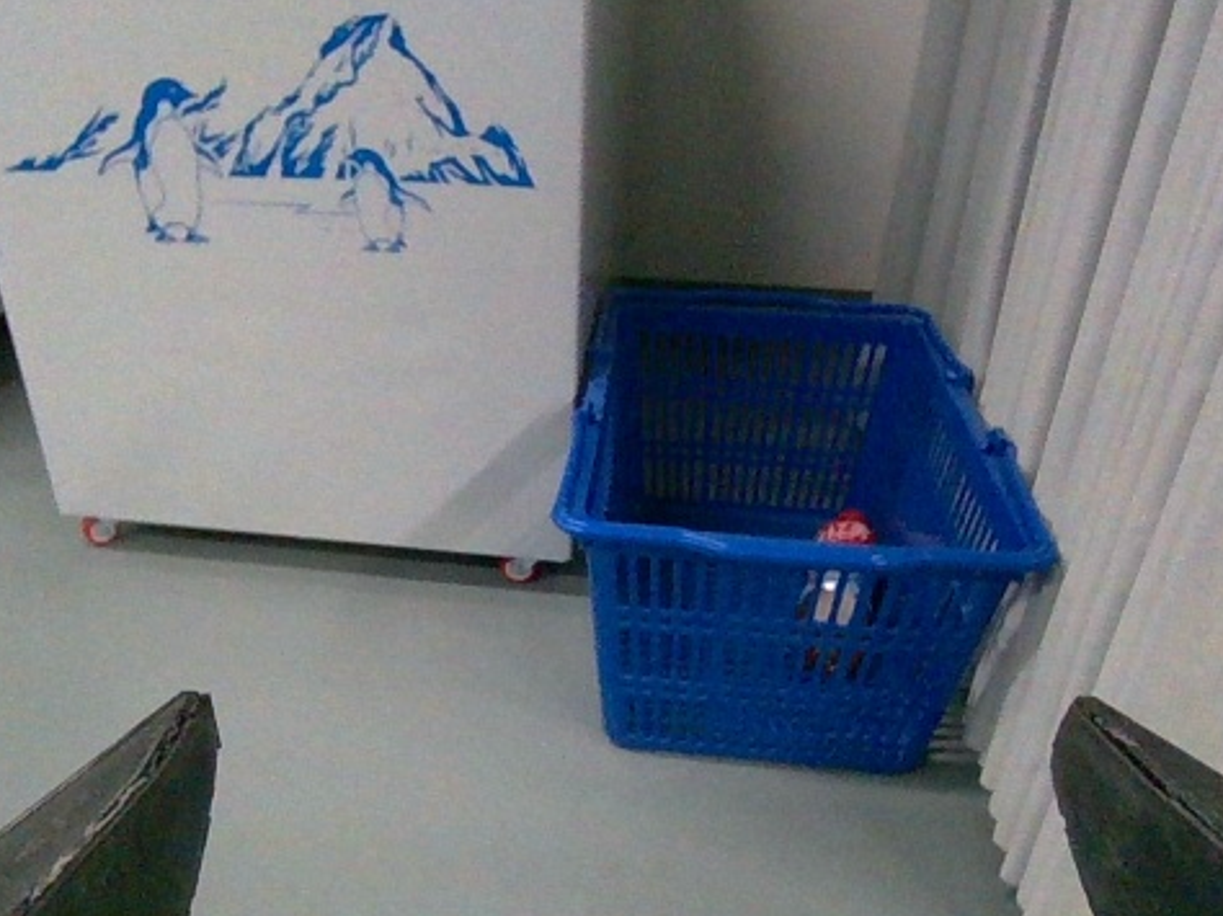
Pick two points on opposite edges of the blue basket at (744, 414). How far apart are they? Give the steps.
Physical span ≈ 32.8 cm
Edges: (558, 505), (1057, 553)
Span in pixels = √((1057 − 558)² + (553 − 505)²) = 501 px
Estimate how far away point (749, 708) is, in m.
0.81
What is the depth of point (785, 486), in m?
1.08
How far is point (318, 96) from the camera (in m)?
0.77
